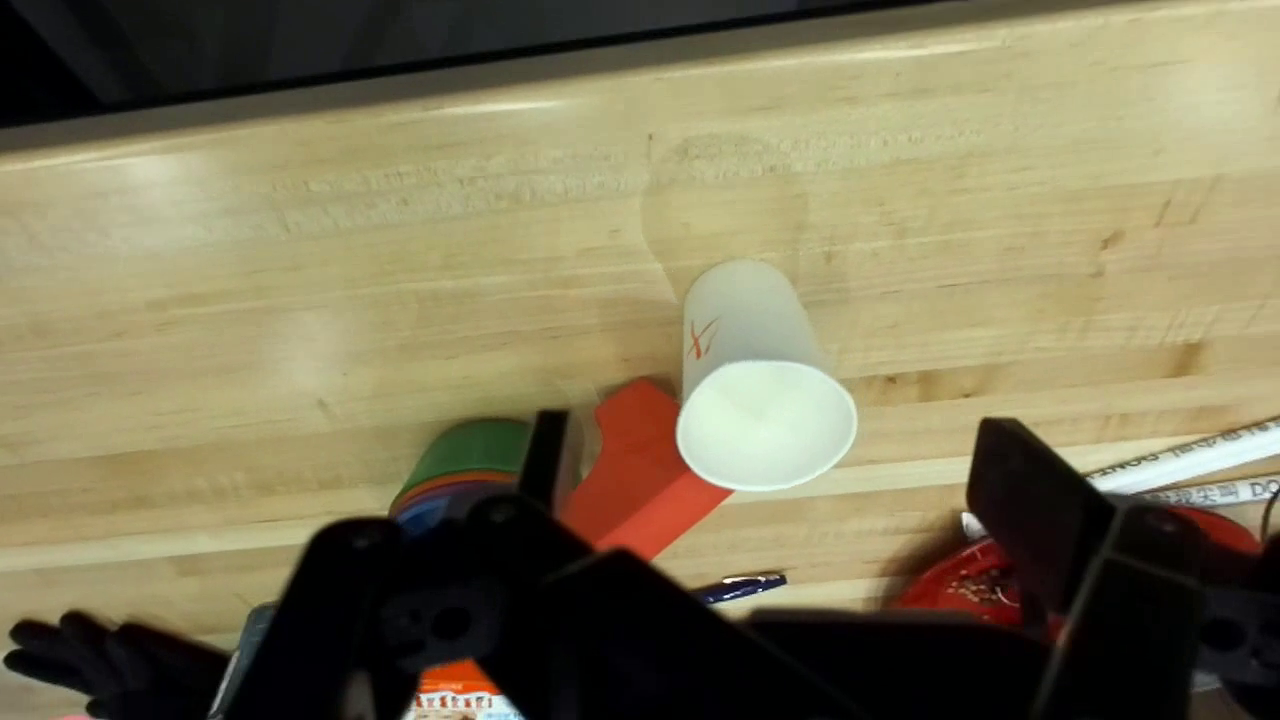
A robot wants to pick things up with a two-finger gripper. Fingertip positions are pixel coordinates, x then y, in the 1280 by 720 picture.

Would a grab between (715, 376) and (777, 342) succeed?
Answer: No

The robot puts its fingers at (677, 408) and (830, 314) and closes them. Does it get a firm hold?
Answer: Yes

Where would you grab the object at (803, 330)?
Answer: [[658, 387], [849, 345]]

